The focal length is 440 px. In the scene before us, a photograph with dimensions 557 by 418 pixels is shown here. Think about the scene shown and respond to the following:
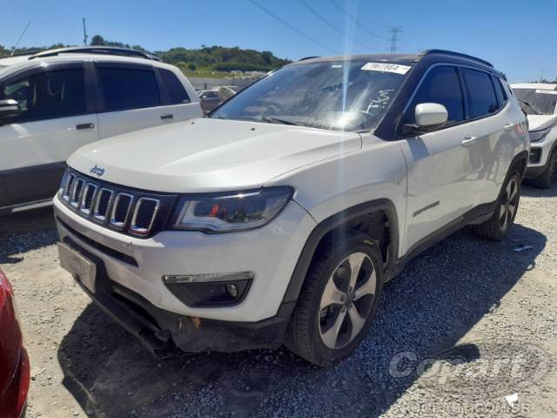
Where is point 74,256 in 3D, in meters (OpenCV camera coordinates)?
(-1.10, 0.26, 2.36)

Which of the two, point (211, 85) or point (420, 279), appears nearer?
point (420, 279)

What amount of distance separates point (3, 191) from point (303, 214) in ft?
11.9

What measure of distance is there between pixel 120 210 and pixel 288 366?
4.36ft

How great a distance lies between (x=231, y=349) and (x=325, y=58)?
8.09 ft

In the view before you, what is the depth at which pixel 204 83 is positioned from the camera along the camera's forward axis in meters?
37.2

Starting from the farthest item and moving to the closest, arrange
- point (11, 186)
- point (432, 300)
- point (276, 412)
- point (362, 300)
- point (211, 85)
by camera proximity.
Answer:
point (211, 85) → point (11, 186) → point (432, 300) → point (362, 300) → point (276, 412)

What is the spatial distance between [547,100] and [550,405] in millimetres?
7759

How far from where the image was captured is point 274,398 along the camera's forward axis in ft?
7.71

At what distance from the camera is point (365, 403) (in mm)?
2336

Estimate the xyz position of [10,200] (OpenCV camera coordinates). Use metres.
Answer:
(-2.69, -0.08, 4.38)

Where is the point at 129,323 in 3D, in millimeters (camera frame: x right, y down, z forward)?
(-752, 577, 2197)

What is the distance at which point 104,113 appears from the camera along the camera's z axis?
16.3ft

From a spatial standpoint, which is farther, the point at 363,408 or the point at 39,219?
the point at 39,219

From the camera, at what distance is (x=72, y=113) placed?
4.77 meters

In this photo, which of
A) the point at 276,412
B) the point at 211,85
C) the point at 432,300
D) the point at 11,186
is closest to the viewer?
the point at 276,412

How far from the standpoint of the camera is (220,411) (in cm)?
225

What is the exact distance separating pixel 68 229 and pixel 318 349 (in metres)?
1.58

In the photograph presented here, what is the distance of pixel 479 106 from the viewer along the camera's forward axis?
3891 millimetres

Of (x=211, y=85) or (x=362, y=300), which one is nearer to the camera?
(x=362, y=300)

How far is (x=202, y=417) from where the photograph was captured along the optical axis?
2207 millimetres

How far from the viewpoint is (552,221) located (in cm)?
565

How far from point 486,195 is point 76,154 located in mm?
3383
